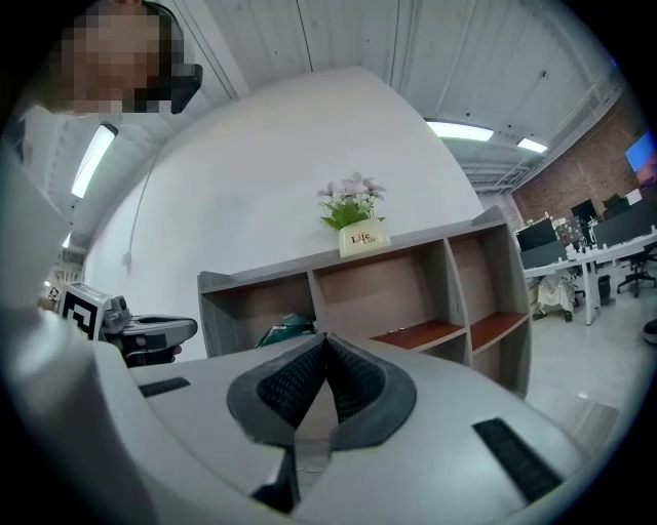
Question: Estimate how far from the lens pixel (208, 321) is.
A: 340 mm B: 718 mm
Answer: A: 340 mm

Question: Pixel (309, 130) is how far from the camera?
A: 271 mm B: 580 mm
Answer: B: 580 mm

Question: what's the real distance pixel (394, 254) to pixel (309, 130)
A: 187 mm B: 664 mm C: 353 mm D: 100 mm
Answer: B: 664 mm

